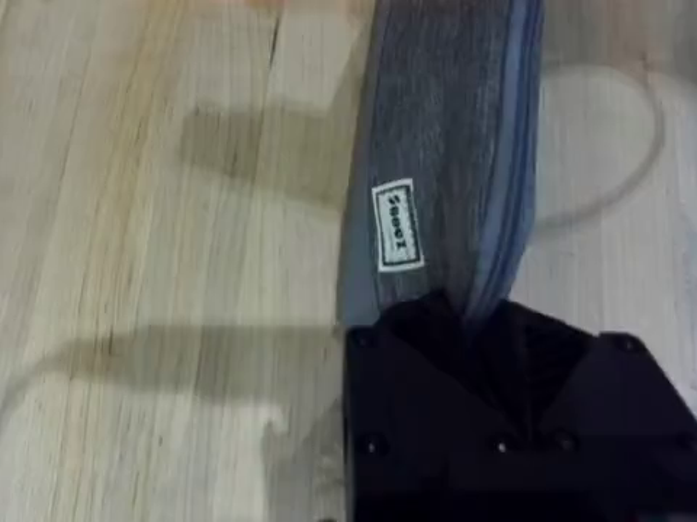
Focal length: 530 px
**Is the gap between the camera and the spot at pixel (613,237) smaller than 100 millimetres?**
no

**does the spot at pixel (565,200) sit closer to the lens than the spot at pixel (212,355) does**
no

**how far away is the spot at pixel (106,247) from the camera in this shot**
246 millimetres

